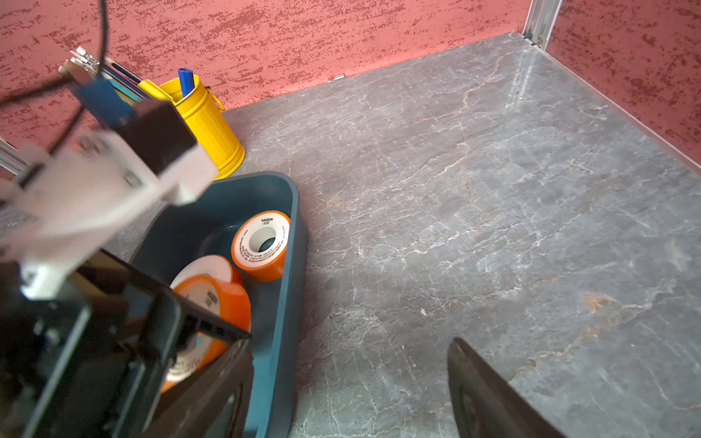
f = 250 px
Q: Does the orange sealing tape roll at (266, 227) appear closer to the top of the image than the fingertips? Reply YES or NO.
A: YES
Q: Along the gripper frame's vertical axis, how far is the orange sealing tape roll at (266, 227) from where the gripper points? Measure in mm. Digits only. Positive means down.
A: 46
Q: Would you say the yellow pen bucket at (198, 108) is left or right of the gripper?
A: left
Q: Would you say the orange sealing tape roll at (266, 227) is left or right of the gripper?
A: left
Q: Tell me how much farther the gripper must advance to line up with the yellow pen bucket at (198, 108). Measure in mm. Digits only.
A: 282
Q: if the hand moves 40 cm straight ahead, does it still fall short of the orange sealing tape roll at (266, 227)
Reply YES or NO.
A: NO
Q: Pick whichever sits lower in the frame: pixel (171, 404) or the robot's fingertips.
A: pixel (171, 404)
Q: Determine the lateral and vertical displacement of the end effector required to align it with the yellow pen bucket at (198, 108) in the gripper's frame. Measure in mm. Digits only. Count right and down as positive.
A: (-196, -60)
